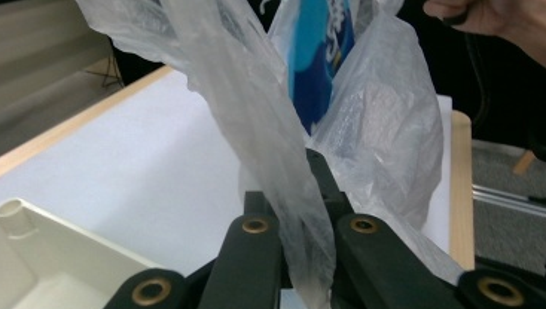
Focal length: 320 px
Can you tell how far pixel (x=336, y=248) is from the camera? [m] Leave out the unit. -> 0.073
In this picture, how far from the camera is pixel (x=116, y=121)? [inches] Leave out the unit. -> 18.9
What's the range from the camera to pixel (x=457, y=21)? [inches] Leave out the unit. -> 14.5
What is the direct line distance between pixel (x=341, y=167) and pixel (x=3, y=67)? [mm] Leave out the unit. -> 1646
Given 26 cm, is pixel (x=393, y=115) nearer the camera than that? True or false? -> true
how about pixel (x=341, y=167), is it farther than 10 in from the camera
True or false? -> false
